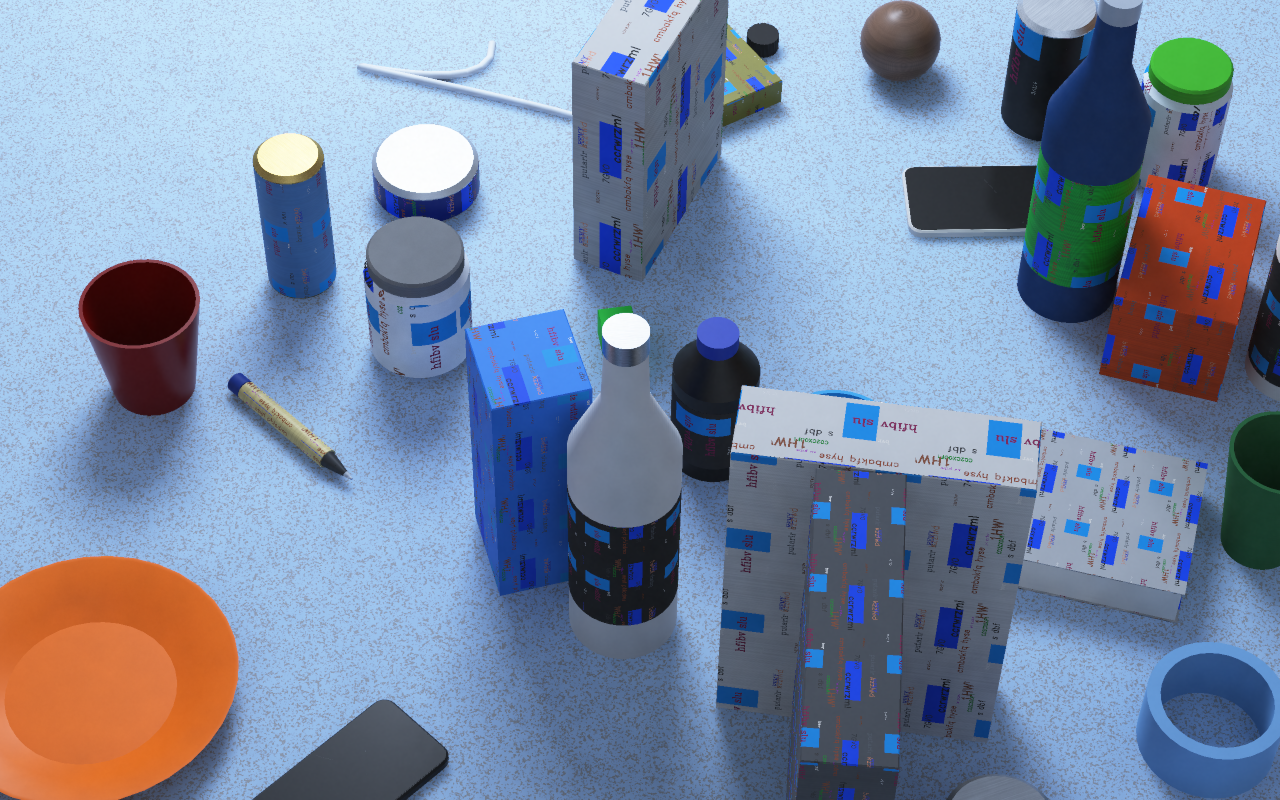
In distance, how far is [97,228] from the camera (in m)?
2.152

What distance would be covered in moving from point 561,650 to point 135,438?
0.371 m

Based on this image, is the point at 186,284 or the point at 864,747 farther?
the point at 186,284

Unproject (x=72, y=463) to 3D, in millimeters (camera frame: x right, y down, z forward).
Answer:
(-418, 47, 1998)

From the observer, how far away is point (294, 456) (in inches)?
78.90

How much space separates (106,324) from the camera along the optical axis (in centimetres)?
201.8

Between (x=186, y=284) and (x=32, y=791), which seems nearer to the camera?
(x=32, y=791)

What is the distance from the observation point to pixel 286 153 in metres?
2.019

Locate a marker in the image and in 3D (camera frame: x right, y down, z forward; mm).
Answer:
(286, 424), at (-261, 18, 2005)

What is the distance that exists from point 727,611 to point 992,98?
2.174 ft

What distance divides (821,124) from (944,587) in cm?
62.1

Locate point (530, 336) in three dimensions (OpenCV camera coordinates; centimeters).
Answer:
(-7.3, -4.2, 180.8)

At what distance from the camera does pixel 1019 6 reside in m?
2.155

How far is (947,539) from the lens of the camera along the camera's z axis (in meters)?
1.686

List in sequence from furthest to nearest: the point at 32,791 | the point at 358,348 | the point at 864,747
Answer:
the point at 358,348 → the point at 32,791 → the point at 864,747

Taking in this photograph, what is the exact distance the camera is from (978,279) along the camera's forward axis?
2.127 m

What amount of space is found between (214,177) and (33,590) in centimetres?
43.3

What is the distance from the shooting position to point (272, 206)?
2.026 metres
